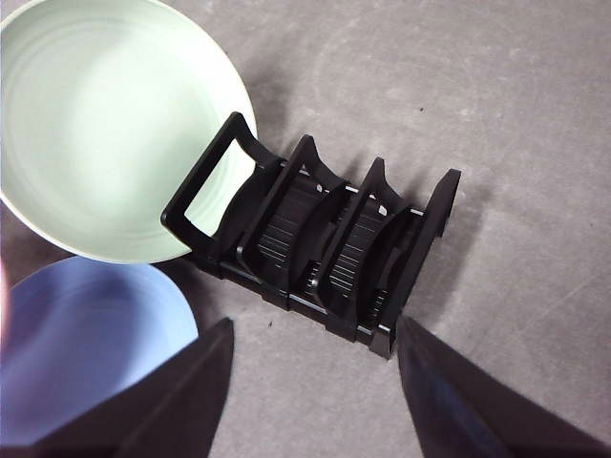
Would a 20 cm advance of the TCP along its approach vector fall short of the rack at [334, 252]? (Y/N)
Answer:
N
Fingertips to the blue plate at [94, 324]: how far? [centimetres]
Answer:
29.2 cm
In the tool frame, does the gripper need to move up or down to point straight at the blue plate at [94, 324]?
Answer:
Down
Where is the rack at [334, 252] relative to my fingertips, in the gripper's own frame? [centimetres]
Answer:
Right by 1.3 cm, then down by 4.0 cm, then forward by 14.2 cm
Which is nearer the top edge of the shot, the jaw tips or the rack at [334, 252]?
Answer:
The rack at [334, 252]
